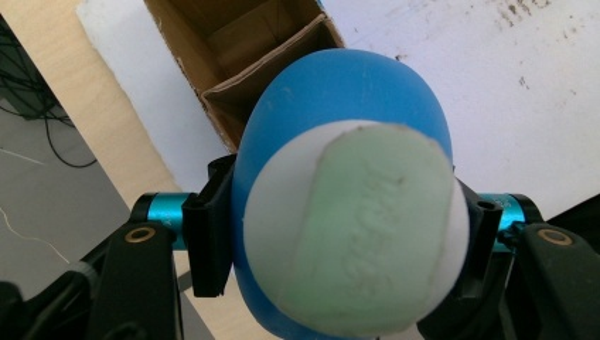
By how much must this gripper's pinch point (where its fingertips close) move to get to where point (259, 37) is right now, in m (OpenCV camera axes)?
(-0.055, -0.156, 0.234)

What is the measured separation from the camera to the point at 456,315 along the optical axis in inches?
15.81

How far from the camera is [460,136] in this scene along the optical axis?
0.358 m

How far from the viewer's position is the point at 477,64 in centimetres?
34.8

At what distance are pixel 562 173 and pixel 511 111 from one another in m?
0.096

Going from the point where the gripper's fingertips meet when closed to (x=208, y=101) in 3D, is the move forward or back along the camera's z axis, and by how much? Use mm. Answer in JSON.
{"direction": "forward", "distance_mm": 88}

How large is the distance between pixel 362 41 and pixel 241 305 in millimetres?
363

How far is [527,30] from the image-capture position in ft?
1.121

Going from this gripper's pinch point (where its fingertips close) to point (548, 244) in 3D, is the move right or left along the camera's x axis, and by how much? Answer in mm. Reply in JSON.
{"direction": "right", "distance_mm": 44}

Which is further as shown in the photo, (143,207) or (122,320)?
(143,207)

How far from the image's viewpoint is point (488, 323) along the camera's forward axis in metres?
0.390

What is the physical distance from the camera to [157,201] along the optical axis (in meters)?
0.085

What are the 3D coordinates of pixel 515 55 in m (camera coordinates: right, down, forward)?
(0.247, -0.129, 0.345)

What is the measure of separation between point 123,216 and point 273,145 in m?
1.157

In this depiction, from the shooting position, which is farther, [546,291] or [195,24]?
[195,24]

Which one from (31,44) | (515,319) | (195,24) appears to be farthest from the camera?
(31,44)

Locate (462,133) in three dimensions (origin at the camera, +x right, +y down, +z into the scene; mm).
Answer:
(192, -41, 358)

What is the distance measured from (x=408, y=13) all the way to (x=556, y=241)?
13.60 inches

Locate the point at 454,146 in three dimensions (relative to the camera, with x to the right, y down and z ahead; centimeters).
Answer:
(18.4, -2.7, 36.0)

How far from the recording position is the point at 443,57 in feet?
1.147

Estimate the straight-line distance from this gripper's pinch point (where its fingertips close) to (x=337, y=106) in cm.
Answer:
4.3

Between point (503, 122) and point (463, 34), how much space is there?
0.111 meters

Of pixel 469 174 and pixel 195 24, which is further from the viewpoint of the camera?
pixel 469 174

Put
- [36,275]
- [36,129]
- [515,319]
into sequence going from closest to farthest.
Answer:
[515,319], [36,129], [36,275]

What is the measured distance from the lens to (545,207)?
361 mm

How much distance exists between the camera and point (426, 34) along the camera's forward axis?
348 mm
